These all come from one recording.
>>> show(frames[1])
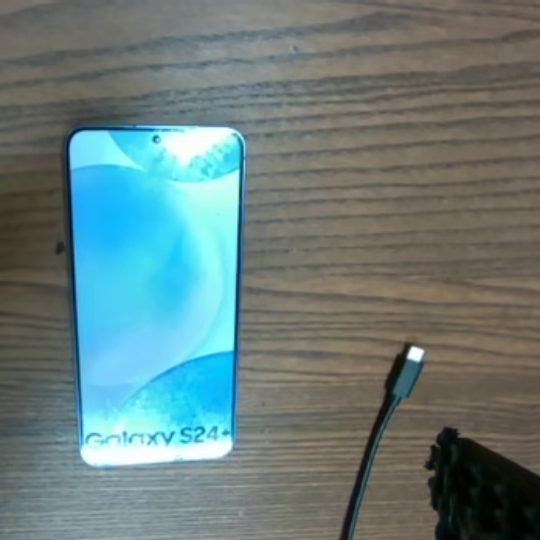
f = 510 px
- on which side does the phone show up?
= left
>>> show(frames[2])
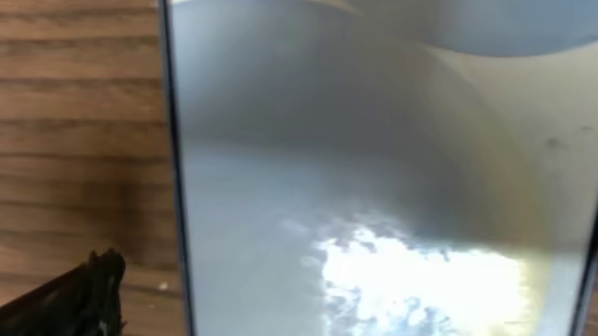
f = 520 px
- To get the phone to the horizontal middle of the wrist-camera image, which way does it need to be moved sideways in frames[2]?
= left
